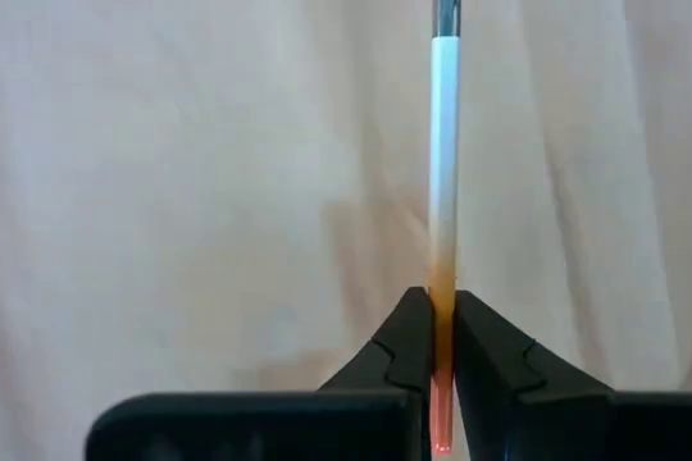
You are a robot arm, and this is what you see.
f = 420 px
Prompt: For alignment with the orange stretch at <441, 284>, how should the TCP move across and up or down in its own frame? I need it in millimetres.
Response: Left by 2 mm, then up by 14 mm

